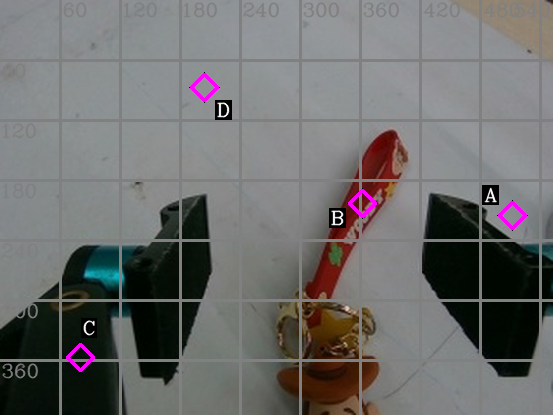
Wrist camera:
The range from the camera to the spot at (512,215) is 0.20 meters.
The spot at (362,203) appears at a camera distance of 0.19 meters.
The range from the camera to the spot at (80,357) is 0.05 meters.
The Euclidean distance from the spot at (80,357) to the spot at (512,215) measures 0.21 meters.
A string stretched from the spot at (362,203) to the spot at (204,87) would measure 0.12 meters.
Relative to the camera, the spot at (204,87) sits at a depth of 0.24 meters.
